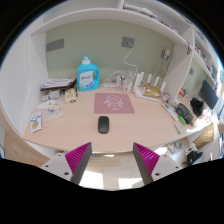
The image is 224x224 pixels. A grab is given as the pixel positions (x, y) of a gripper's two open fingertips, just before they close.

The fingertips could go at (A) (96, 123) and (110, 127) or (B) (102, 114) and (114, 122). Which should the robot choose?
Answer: A

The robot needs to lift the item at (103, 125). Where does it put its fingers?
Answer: [[96, 124], [110, 125]]

